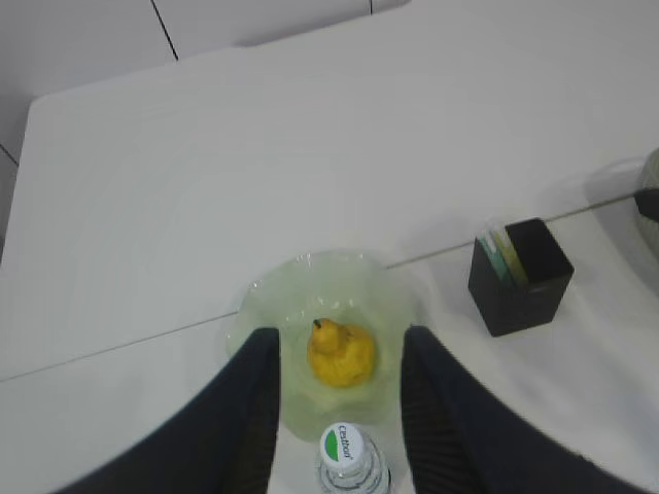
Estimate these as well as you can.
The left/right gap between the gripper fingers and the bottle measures 1 cm to the right.
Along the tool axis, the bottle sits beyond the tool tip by 17 cm.
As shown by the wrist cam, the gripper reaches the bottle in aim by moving down.
